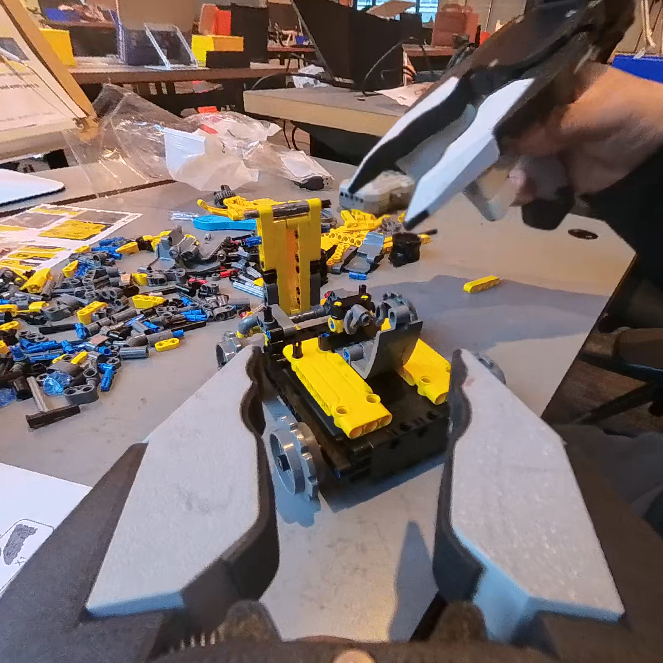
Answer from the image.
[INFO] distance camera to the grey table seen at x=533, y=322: 330 mm
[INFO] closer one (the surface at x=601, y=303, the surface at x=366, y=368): the surface at x=366, y=368
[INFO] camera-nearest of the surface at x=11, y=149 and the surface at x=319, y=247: the surface at x=319, y=247
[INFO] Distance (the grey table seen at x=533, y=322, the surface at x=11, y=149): 555 mm
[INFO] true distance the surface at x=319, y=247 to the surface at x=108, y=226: 320 mm
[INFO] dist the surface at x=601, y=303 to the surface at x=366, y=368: 278 mm
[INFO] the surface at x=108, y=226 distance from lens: 492 mm
